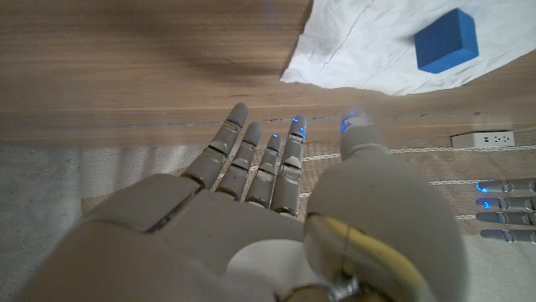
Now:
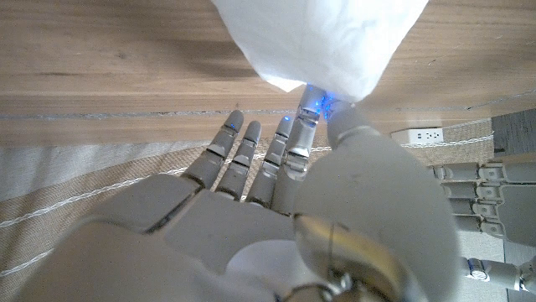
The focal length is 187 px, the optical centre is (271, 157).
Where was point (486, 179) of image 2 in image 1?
out of view
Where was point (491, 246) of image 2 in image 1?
out of view
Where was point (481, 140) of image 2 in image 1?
out of view
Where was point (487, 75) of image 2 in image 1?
out of view
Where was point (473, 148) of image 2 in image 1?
out of view
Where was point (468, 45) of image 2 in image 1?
out of view
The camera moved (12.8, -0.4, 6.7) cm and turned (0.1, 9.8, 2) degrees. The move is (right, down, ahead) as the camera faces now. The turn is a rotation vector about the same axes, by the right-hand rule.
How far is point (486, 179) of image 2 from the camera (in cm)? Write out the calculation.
In image 1: out of view, so can't triangulate
Depth by eye ≈ 20.9 cm
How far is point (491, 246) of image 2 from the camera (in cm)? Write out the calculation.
In image 1: out of view, so can't triangulate
Depth by eye ≈ 60.4 cm
